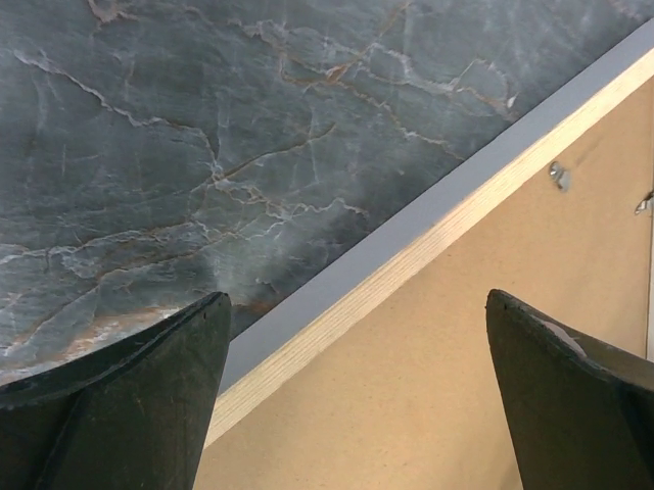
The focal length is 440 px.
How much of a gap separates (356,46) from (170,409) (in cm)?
12.5

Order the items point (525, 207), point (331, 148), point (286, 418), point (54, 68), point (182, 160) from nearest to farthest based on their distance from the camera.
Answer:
point (54, 68) < point (182, 160) < point (331, 148) < point (286, 418) < point (525, 207)

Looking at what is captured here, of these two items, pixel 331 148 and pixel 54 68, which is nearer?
pixel 54 68

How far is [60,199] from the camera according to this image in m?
0.126

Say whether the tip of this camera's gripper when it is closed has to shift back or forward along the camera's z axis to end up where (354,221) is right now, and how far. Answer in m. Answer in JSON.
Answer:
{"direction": "forward", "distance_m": 0.028}

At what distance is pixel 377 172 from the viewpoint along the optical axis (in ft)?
0.571

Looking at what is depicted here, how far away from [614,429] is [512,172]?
0.137m

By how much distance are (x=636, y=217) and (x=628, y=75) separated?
0.113 metres

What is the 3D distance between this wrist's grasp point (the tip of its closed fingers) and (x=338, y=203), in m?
0.041

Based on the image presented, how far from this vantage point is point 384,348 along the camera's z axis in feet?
0.670

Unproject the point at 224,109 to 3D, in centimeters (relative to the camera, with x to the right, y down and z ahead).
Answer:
(-3.1, -4.2, 13.8)

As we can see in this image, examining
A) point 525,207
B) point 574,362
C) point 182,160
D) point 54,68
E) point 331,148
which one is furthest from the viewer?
point 525,207

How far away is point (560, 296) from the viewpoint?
26.6 cm

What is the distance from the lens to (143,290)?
14.7 centimetres

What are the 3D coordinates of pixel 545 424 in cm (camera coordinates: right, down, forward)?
(5.0, 4.1, 9.7)

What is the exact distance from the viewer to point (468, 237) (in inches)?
8.05

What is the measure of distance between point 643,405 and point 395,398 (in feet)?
0.557

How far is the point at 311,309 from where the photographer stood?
0.546 feet

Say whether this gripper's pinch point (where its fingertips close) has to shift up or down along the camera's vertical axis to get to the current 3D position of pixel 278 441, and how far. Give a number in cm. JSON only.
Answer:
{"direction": "down", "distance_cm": 6.5}

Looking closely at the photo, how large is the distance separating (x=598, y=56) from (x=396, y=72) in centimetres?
13.1

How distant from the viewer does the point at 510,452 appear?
0.311 m

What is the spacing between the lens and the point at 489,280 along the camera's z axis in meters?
0.225

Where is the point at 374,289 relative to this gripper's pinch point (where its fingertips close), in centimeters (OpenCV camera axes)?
(0.8, -0.2, 2.0)

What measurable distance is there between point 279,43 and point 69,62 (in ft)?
0.188

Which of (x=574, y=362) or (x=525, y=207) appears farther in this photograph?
(x=525, y=207)

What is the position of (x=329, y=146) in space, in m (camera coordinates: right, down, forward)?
(0.001, -0.036, 0.160)

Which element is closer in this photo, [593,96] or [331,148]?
[331,148]
